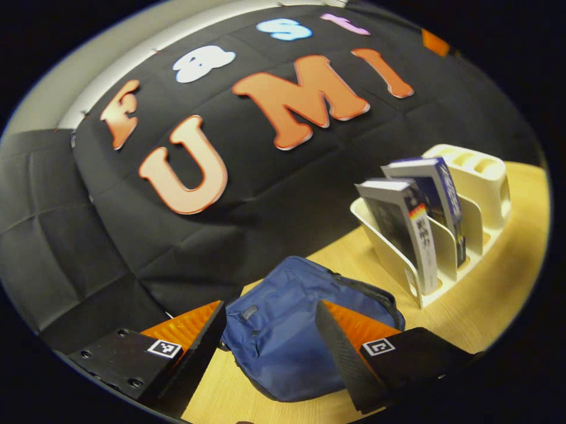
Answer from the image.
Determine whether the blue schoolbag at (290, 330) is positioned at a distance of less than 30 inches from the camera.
yep
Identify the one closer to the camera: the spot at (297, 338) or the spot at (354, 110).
the spot at (297, 338)
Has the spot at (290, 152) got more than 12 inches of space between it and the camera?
yep
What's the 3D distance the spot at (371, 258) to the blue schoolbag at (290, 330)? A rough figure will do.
12 inches
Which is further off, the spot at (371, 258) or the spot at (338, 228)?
the spot at (338, 228)
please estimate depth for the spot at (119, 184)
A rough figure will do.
22 inches
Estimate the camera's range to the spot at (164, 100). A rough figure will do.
19 inches
